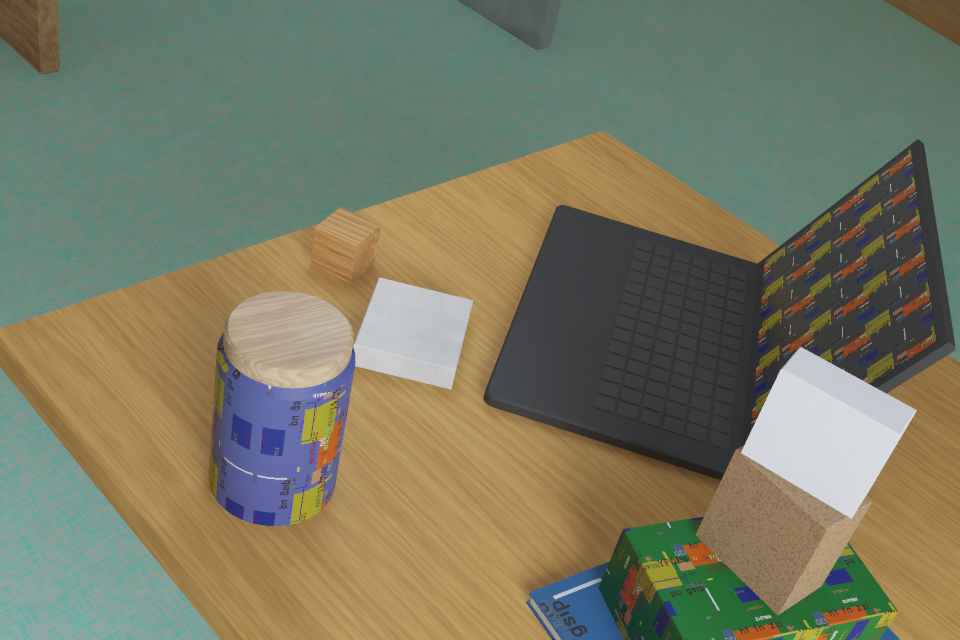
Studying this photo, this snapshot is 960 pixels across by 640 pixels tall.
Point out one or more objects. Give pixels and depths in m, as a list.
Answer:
- cube (345, 245): 0.960 m
- box (774, 533): 0.669 m

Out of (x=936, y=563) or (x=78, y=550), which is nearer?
(x=936, y=563)

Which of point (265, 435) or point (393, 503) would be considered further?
point (393, 503)

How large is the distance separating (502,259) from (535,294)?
0.070 metres

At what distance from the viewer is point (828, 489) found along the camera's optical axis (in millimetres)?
647

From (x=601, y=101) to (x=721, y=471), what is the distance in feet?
6.511

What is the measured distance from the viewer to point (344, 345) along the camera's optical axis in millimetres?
698

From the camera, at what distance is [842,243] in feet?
3.241

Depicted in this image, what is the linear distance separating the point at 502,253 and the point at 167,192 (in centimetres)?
120.8

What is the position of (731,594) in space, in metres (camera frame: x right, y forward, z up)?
(0.155, 0.692, -0.169)

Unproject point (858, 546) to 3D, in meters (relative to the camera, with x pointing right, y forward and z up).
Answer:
(0.286, 0.850, -0.171)

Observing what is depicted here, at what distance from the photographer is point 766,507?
0.669m

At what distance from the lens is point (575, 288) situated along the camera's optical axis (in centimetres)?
102.0

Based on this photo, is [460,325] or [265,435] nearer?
[265,435]

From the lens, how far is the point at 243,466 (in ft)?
2.359

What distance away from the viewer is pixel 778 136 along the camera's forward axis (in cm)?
278.2

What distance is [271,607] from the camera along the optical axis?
0.707m

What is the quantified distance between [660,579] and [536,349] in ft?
0.954
